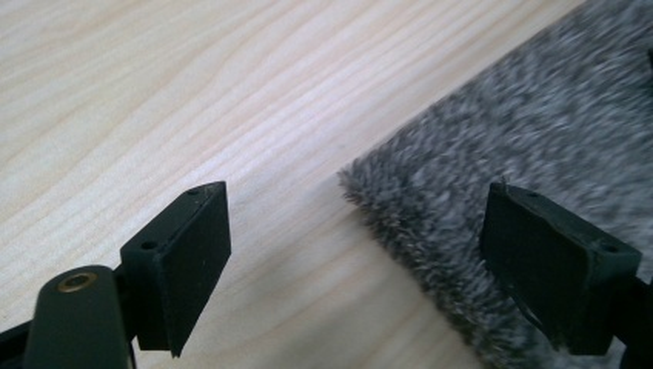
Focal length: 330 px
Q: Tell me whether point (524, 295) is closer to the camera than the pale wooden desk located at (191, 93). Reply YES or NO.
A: YES
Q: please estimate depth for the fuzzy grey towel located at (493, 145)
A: 12.1 cm
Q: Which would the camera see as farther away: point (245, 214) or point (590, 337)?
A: Point (245, 214)
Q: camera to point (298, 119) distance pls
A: 14.4 cm
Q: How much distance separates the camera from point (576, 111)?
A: 12.5 cm
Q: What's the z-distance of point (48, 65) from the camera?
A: 15.2 cm
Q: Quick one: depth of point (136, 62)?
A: 15.3 cm
